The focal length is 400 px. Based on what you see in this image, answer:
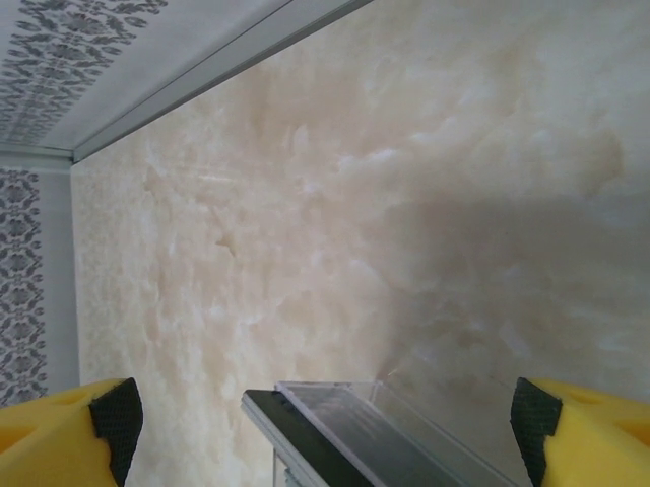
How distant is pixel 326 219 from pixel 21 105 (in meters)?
0.44

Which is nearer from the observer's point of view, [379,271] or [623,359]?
[623,359]

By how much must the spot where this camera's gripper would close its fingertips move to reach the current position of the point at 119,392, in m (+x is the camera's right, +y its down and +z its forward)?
(-0.045, -0.004, -0.008)

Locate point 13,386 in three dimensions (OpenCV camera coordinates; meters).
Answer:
(-0.532, 0.236, 0.675)

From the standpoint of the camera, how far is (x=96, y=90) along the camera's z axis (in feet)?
1.33

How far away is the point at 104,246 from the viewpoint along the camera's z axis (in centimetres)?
51.9

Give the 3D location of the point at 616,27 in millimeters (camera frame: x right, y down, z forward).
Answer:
(85, -64, 115)

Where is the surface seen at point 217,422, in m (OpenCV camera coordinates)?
(-0.083, 0.136, 0.309)

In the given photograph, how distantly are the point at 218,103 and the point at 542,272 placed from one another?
0.24 meters

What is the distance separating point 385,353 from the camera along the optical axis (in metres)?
0.18

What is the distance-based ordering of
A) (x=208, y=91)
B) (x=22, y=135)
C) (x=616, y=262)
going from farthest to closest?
1. (x=22, y=135)
2. (x=208, y=91)
3. (x=616, y=262)

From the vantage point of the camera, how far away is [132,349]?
454 mm

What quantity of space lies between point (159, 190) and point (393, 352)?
285mm

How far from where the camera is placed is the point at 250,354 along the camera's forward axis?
26.8 centimetres

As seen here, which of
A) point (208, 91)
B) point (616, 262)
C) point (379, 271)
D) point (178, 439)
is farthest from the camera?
point (178, 439)

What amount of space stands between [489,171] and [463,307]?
52mm

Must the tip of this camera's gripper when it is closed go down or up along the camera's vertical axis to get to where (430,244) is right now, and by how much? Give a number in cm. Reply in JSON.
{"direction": "up", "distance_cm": 3.7}

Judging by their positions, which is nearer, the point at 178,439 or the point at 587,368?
the point at 587,368

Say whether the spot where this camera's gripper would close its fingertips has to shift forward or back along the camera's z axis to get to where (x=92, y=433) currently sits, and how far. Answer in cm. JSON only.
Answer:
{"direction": "back", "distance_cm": 1.7}

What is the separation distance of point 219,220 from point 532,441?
0.24 meters

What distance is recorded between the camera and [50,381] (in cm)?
70.9

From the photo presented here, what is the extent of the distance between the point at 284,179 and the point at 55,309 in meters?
0.68

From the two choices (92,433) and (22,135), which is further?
(22,135)

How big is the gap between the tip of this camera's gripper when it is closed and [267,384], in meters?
0.17

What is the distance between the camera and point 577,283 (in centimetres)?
12.5

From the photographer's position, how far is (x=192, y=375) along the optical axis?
0.34 metres

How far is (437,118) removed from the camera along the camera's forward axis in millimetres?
159
